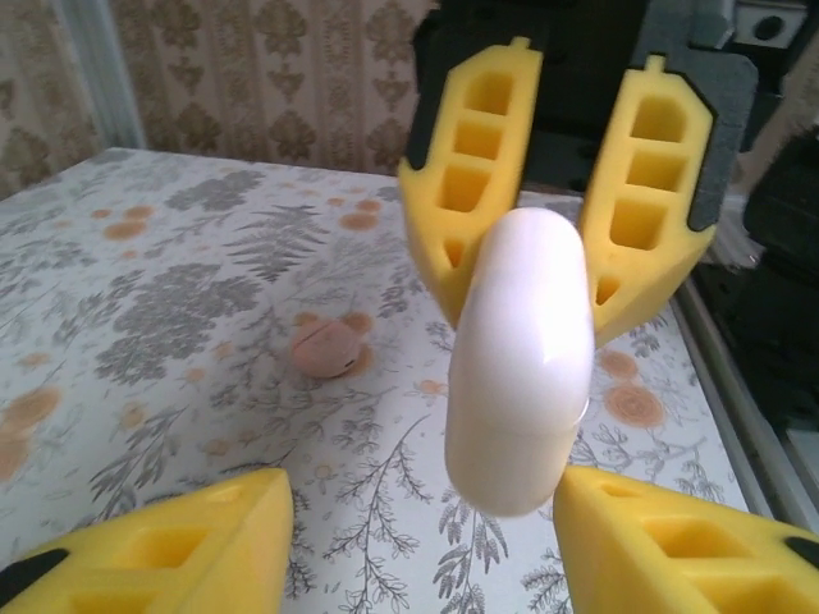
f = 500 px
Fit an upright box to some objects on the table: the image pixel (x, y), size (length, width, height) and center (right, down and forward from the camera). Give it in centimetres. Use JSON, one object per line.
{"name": "pink earbud case", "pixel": [320, 348], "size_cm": [4.6, 3.7, 2.1], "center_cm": [-5.8, 3.2, 35.4]}

